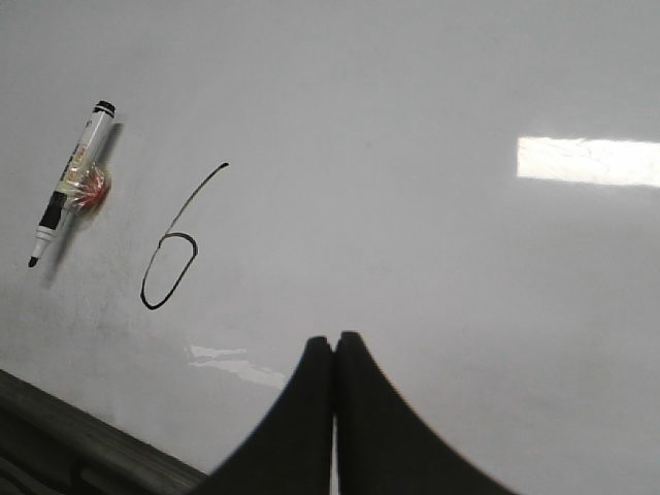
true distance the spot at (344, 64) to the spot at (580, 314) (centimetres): 21
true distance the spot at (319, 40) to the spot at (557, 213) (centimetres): 20
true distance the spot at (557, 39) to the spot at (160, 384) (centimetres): 31
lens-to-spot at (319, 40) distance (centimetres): 36
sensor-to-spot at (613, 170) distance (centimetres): 24
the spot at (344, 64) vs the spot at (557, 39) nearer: spot at (557, 39)
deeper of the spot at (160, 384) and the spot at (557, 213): spot at (160, 384)
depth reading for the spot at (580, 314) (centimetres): 23
